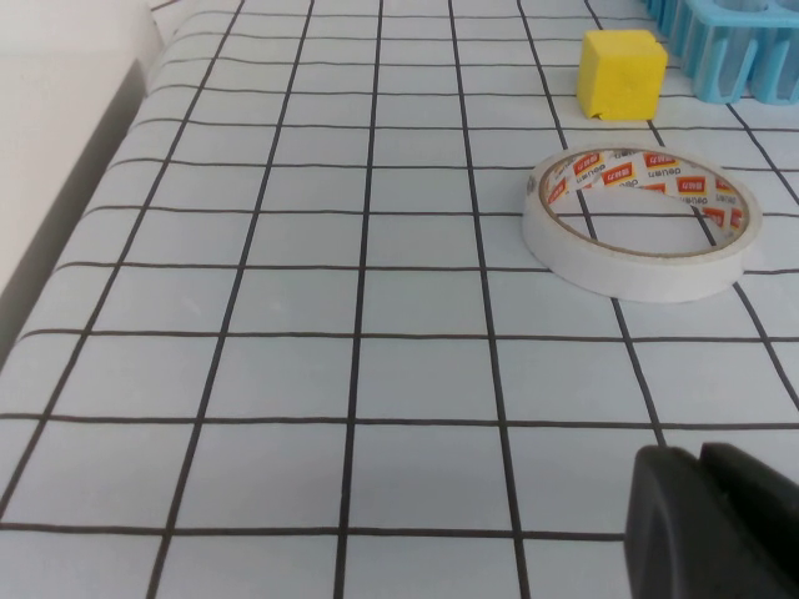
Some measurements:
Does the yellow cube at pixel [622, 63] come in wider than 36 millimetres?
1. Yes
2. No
1
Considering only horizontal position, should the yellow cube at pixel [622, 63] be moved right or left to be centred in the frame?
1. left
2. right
1
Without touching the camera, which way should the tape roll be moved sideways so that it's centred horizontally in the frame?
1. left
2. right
1
